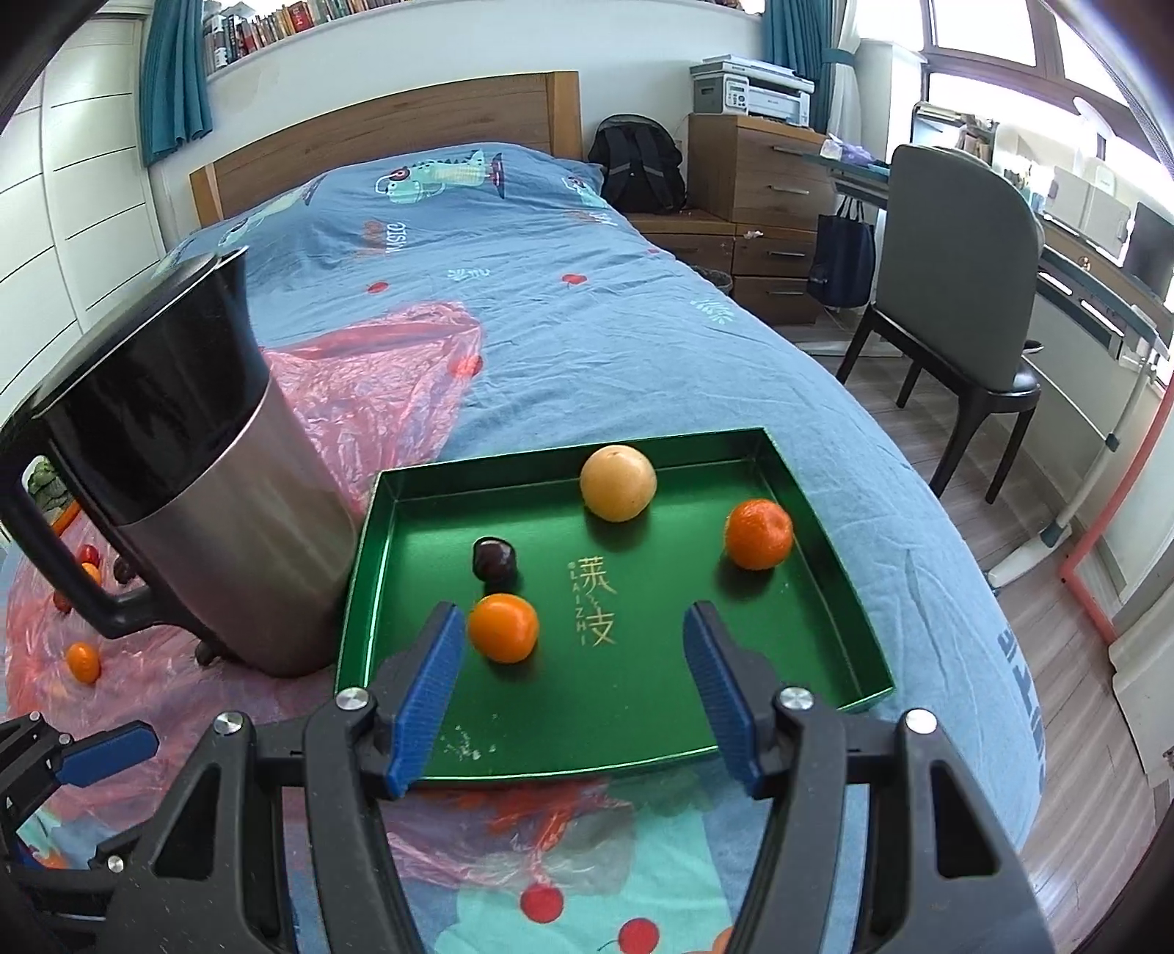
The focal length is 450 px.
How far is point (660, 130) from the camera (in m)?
1.283
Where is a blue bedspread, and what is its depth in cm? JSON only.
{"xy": [605, 339], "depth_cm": 49.9}
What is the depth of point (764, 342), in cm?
49.7
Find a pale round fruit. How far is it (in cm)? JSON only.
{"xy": [617, 478], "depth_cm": 29.1}
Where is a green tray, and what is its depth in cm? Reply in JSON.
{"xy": [605, 697], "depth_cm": 22.7}
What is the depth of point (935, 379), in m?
1.373
